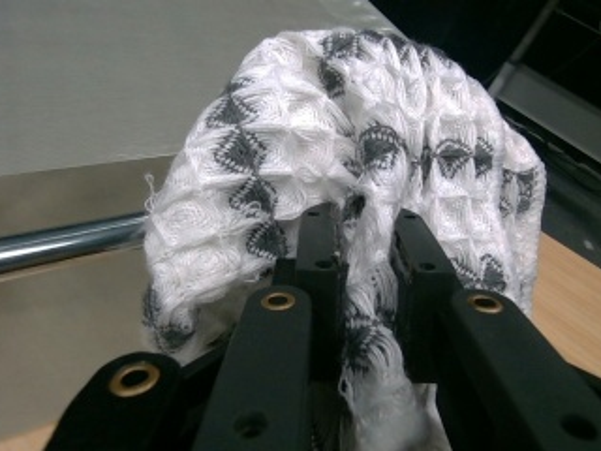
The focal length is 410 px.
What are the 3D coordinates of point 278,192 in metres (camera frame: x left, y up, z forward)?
(0.005, 0.008, 0.102)

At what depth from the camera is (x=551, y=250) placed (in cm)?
41.3

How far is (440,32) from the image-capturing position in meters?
1.484

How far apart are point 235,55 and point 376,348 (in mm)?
142

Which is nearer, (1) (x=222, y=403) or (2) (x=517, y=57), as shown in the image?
(1) (x=222, y=403)

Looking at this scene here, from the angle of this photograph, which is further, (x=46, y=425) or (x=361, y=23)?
(x=46, y=425)

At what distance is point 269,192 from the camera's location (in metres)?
0.101

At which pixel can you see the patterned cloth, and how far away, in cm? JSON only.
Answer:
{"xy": [350, 123], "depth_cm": 11.1}

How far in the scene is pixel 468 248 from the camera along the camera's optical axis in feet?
0.342

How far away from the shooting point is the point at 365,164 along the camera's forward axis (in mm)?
99

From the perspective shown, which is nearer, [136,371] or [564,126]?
[136,371]

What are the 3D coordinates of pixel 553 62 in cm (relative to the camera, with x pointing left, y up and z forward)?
(-85.8, 55.2, 132.8)

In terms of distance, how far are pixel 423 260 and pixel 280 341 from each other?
0.110 feet

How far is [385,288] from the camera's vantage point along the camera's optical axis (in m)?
0.088

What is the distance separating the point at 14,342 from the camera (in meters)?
0.259

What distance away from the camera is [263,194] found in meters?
0.101

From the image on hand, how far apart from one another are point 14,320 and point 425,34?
1.620 m

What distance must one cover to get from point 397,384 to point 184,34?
6.47 inches
